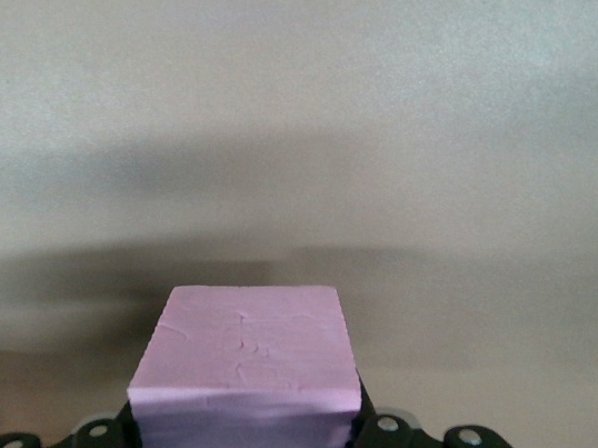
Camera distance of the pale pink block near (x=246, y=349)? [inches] 5.1 in.
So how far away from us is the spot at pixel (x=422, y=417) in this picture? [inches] 9.7 in.
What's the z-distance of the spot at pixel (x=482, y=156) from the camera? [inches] 8.2 in.
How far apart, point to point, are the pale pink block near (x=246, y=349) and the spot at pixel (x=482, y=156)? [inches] 5.8 in.
